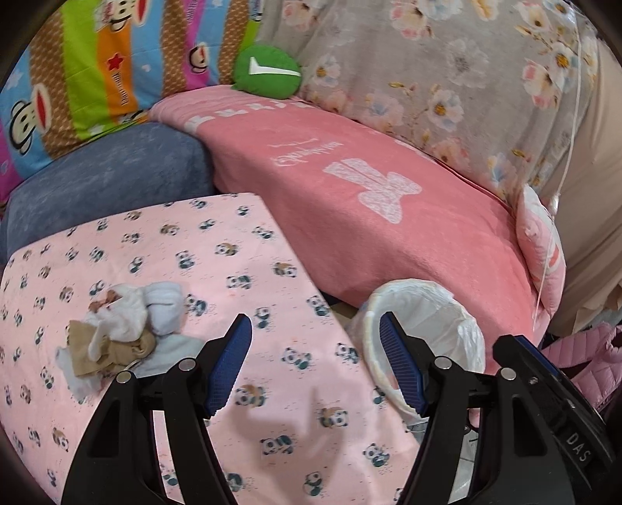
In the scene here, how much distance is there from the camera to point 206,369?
2.90 inches

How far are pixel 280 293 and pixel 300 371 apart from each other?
4.59 inches

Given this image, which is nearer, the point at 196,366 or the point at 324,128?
the point at 196,366

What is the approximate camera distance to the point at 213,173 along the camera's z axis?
0.711 metres

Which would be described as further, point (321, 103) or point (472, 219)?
point (321, 103)

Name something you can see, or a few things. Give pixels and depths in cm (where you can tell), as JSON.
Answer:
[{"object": "pink blanket", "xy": [388, 202], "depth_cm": 51.8}, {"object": "floral cover", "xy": [447, 78], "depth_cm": 63.1}, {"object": "white-lined bin", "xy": [439, 310], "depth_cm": 41.9}, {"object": "green round cushion", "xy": [268, 74], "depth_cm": 88.8}, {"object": "pink panda-print cloth", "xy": [249, 272], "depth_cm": 35.0}, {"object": "blue-grey cushion", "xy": [108, 182]}]

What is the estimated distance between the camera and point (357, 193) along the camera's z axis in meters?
0.497

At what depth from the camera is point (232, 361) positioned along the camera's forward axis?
0.090 metres

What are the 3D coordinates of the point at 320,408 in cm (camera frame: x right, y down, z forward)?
(0.4, 18.2, 24.1)

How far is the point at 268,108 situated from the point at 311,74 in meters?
0.369

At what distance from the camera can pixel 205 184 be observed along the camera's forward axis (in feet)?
2.343

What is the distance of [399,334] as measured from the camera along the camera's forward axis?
9.5cm

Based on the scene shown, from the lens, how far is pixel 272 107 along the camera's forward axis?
81.5 cm

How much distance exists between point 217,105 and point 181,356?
0.872 meters

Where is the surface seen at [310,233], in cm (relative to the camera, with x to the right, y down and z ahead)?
(-1.5, -4.8, 54.2)

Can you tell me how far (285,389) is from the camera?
9.76 inches

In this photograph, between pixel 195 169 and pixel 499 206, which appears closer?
pixel 195 169

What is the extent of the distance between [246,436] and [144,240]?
334mm
